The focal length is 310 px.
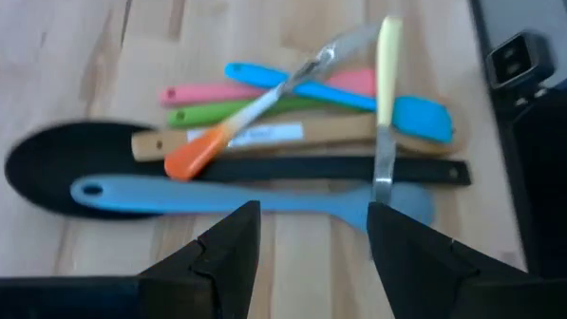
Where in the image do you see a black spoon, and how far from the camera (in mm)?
(53, 167), 195 mm

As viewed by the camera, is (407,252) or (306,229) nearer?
(407,252)

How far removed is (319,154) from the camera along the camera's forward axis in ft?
0.89

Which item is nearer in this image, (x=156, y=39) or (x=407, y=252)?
(x=407, y=252)

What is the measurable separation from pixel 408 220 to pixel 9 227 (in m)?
0.25

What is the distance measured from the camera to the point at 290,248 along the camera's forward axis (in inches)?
9.60

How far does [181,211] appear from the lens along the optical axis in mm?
218

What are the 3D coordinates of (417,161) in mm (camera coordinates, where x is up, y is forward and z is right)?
(-2, 272, 120)

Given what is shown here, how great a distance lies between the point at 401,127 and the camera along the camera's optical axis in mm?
274

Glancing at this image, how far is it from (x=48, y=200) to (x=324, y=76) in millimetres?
234

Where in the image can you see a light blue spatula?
[256,197]

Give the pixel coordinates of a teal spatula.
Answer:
(418, 115)

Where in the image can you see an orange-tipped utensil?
(191, 158)

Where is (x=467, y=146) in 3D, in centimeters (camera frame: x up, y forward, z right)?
(1.3, 30.5, 18.5)

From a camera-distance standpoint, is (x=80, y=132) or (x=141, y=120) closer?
(x=80, y=132)

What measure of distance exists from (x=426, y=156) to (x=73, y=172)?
0.931ft

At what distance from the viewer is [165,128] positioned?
249mm

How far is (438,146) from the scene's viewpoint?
0.28 m

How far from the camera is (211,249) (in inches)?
2.75

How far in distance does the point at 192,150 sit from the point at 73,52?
133 millimetres

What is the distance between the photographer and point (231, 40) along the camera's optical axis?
29.0 centimetres
